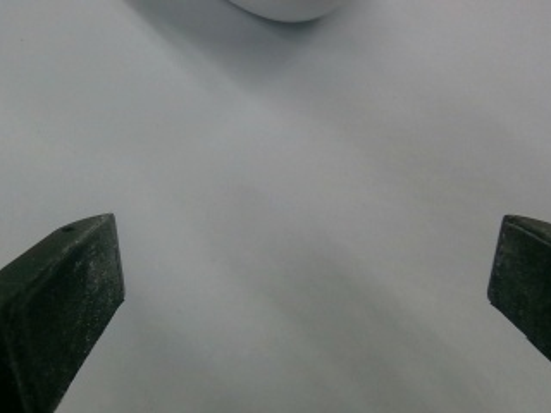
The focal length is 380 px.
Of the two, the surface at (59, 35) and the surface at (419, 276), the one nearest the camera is the surface at (419, 276).
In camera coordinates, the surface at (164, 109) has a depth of one hundred sixty-nine millimetres.
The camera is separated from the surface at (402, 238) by one hundred fifty-three millimetres.
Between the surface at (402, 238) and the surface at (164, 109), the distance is one hundred eighteen millimetres.
